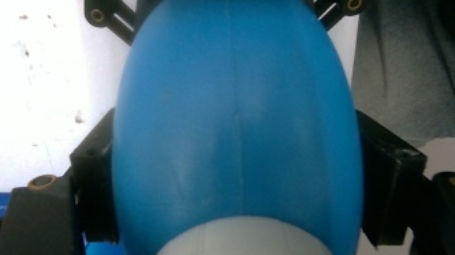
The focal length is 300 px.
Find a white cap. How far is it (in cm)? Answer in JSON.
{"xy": [242, 244], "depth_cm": 5.4}
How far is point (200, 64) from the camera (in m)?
0.070
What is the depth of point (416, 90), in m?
0.352
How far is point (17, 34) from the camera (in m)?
0.266
